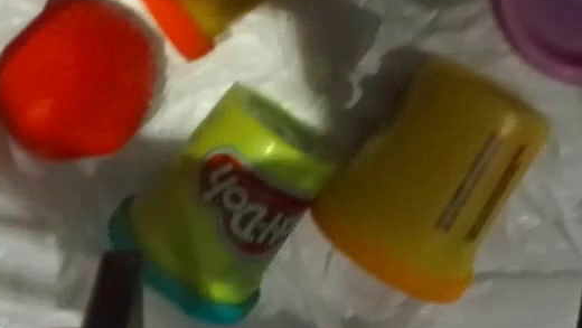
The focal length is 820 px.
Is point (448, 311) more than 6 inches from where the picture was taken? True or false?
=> True.
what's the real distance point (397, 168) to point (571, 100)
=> 2.5 inches.
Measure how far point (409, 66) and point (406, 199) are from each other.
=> 1.6 inches.
